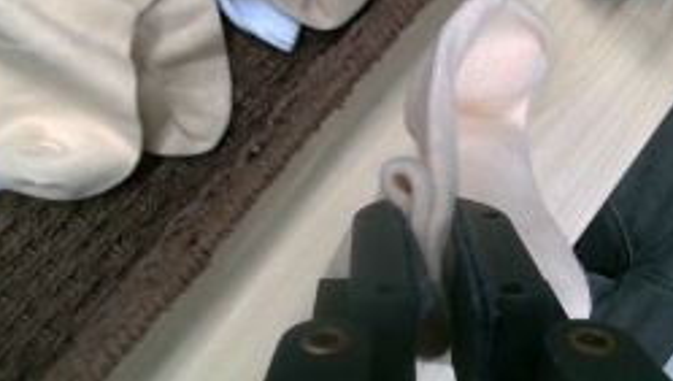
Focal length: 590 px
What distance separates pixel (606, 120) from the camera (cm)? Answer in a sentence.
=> From where the picture was taken, pixel (606, 120) is about 36.1 cm away.
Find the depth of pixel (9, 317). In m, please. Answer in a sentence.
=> The distance between the lens and pixel (9, 317) is 0.290 m.
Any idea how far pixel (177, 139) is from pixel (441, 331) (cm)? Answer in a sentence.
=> From pixel (177, 139) to pixel (441, 331) it is 22.7 cm.
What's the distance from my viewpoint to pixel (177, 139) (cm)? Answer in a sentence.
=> Pixel (177, 139) appears at a camera distance of 29.7 cm.
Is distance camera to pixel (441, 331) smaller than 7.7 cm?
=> Nope.
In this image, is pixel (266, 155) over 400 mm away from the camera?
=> Nope.
